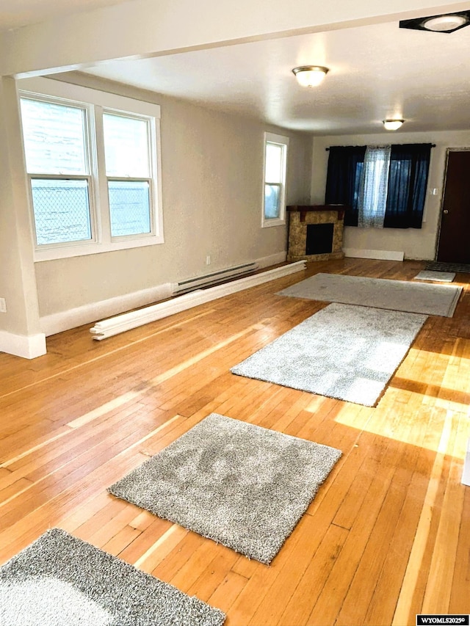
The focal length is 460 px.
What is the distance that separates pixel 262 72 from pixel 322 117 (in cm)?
290

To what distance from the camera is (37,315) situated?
12.3 ft

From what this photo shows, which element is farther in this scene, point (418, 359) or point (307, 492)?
point (418, 359)

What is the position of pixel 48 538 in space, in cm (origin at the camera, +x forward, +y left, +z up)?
(182, 73, -88)

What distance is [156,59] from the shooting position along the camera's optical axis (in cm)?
373

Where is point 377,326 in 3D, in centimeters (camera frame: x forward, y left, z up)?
(461, -141, -14)

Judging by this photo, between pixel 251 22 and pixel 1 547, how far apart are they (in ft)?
8.25

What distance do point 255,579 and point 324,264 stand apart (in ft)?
23.4

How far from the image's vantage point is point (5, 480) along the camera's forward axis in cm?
219

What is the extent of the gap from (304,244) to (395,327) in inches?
169

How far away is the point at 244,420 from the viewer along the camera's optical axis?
2.78 meters

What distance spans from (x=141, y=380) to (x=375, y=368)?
177cm

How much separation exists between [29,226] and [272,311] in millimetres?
2638

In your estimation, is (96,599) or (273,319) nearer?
(96,599)

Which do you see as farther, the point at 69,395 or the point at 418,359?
the point at 418,359

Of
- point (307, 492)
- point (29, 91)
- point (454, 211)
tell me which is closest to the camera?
point (307, 492)

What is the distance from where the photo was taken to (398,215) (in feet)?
28.6

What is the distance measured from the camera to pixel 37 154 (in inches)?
156

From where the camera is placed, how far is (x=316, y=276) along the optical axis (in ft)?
23.5

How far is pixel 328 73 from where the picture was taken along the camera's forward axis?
4.06 meters

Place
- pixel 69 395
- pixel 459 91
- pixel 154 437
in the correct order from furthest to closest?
pixel 459 91
pixel 69 395
pixel 154 437

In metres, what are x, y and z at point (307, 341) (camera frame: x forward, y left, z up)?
(4.14, -0.65, -0.26)

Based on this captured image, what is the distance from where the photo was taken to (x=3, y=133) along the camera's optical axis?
3.32 metres
